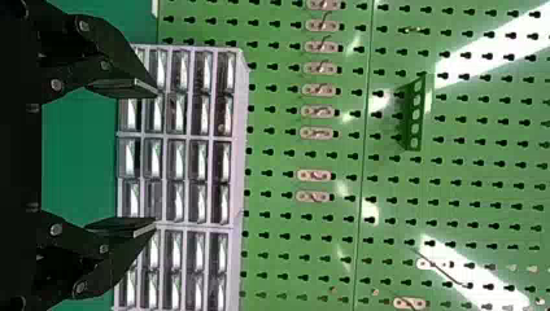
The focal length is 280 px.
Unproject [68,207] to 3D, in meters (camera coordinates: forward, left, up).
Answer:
(0.413, 0.310, -0.074)

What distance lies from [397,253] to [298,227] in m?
0.253

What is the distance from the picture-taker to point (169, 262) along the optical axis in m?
0.538

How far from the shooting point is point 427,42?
2.200 ft

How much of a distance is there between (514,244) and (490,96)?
36.9 centimetres

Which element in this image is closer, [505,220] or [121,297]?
[121,297]

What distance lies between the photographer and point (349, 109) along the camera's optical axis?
680 millimetres

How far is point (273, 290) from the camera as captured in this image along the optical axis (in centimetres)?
69.9

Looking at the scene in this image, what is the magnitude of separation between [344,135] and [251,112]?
0.778 feet

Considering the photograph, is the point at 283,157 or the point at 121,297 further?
the point at 283,157

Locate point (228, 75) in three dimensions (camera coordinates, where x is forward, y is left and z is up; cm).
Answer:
(51.8, 8.8, 15.3)

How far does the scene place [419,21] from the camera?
2.195 ft

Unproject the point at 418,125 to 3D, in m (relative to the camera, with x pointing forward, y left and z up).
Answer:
(0.628, -0.320, 0.075)

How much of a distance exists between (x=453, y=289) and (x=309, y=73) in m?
0.646

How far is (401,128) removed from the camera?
0.678 metres

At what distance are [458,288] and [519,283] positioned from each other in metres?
0.149

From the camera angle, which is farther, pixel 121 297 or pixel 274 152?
pixel 274 152

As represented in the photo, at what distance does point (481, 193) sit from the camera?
0.681m

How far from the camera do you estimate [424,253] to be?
2.262 feet

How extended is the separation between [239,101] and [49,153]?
0.312m

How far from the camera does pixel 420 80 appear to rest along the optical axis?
2.044 feet
